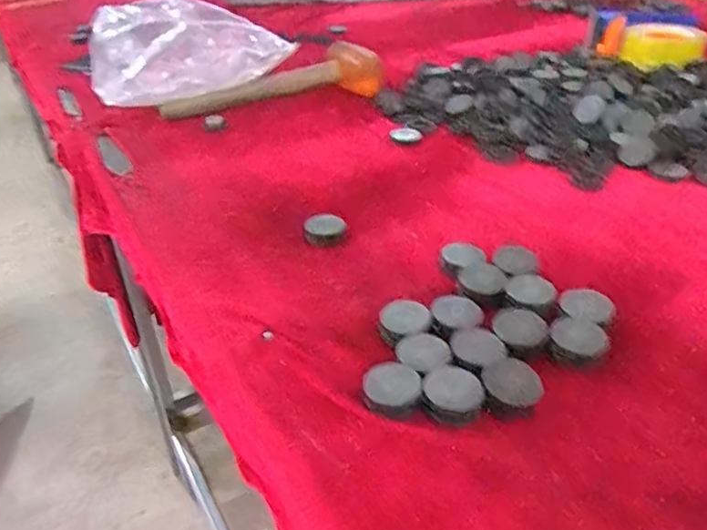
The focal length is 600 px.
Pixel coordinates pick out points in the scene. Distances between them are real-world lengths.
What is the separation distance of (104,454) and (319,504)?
107.4 centimetres

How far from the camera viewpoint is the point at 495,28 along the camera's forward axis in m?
1.21

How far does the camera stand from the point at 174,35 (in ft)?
2.51

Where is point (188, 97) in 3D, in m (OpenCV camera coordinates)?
(-0.213, -0.215, 0.768)

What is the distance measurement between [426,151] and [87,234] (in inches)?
19.53

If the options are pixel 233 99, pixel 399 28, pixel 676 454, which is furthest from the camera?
pixel 399 28

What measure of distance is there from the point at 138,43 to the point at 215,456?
32.70 inches

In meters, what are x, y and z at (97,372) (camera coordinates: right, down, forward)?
(-0.607, 0.256, 1.413)

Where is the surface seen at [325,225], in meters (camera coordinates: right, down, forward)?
(-0.023, -0.033, 0.503)

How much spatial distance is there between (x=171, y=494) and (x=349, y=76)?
82.2 cm

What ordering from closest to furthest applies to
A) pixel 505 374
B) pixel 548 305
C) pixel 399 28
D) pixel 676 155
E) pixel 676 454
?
1. pixel 676 454
2. pixel 505 374
3. pixel 548 305
4. pixel 676 155
5. pixel 399 28

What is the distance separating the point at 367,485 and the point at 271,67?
0.64m

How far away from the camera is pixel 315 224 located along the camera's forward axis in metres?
0.50

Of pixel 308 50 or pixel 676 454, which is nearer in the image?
pixel 676 454

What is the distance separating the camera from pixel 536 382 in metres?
0.35

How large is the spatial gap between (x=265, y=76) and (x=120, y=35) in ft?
0.61

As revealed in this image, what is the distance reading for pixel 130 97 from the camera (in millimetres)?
739

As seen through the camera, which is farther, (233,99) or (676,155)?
(233,99)

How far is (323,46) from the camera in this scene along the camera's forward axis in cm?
84.4

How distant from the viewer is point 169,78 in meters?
0.76

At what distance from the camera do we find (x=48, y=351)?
1.53m

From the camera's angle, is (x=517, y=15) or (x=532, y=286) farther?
(x=517, y=15)

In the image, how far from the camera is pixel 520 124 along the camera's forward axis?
67.9 cm
